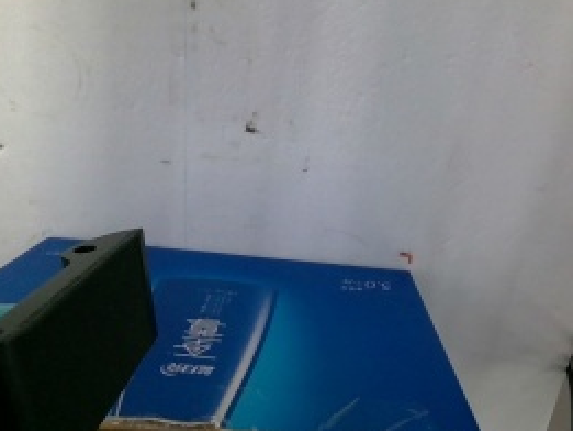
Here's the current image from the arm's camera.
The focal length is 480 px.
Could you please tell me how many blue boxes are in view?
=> There is one blue box in view.
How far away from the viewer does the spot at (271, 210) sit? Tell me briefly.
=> Approximately 12.2 in.
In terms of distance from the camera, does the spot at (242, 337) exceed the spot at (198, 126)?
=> no
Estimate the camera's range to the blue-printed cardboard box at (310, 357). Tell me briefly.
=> That's 8.5 in.
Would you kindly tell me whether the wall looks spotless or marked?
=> The wall is marked, with several dark spots and scuffs on it.
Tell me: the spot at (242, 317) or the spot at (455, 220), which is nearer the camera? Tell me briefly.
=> The spot at (242, 317) is closer.
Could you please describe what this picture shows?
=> A blue printed box with white lettering sits against a scuffed, pale wall, with a dark gripper part in the foreground at the left.
